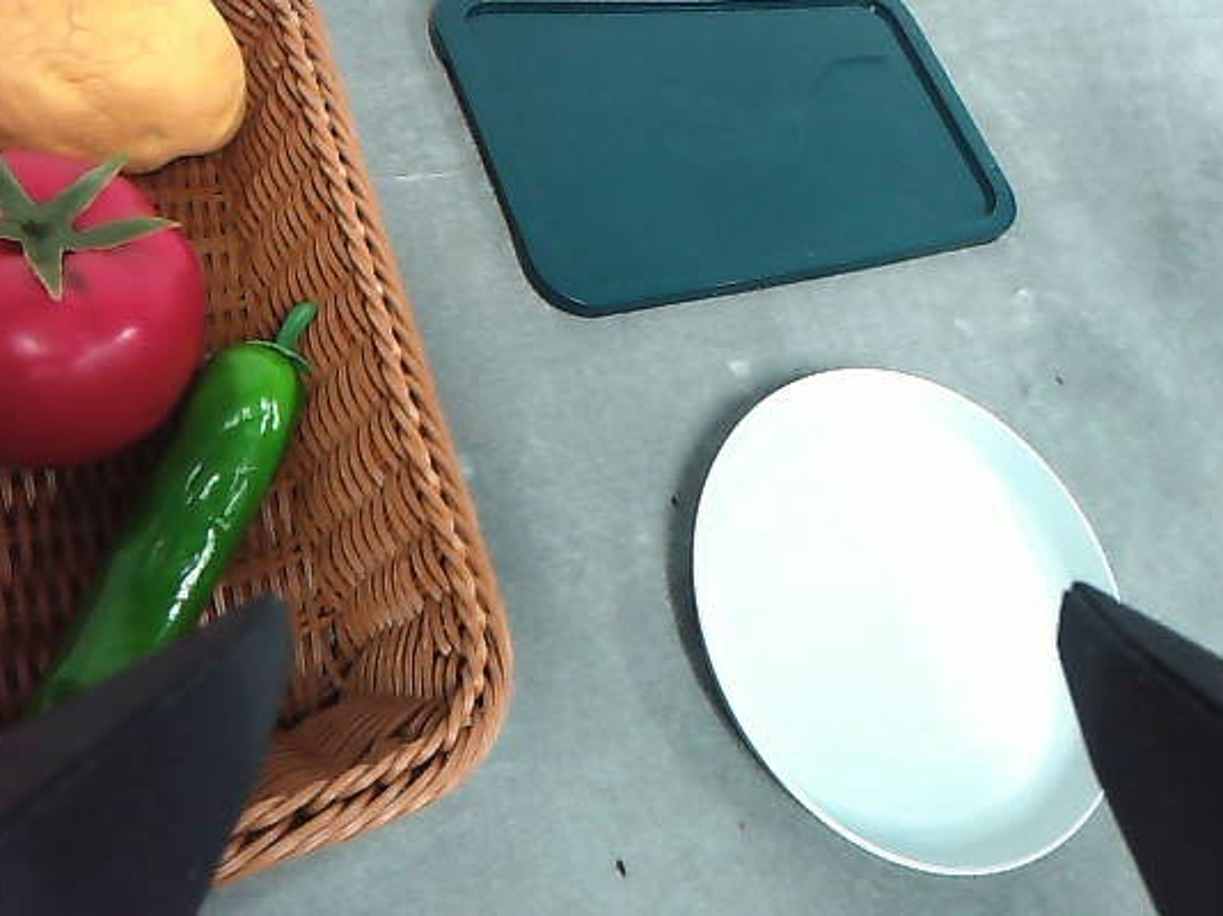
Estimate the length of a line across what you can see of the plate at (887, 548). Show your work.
Actual span ≈ 18.4 cm
Edge pixels: (882, 857), (919, 377)
Span in pixels = √((919 − 882)² + (857 − 377)²) = 481 px
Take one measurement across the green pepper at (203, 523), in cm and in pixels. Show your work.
Actual span ≈ 2.7 cm
Edge pixels: (147, 494), (238, 541)
Span in pixels = √((238 − 147)² + (541 − 494)²) = 102 px
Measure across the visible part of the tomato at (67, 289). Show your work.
Actual span ≈ 8.1 cm
Edge pixels: (67, 159), (67, 463)
Span in pixels = 463 − 159 = 304 px
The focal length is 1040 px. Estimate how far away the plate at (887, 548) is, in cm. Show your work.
Distance from the camera = focal length × actual span / span in pixels = 1040 × 18.4 / 481 = 39.8 cm
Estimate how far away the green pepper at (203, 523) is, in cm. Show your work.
Distance from the camera = focal length × actual span / span in pixels = 1040 × 2.7 / 102 = 27.5 cm
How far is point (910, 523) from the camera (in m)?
0.42
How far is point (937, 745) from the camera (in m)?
0.38
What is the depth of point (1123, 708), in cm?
10.6
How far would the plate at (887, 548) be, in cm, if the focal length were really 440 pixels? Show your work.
Distance from the camera = focal length × actual span / span in pixels = 440 × 18.4 / 481 = 16.8 cm
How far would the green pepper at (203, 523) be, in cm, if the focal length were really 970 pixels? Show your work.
Distance from the camera = focal length × actual span / span in pixels = 970 × 2.7 / 102 = 25.7 cm
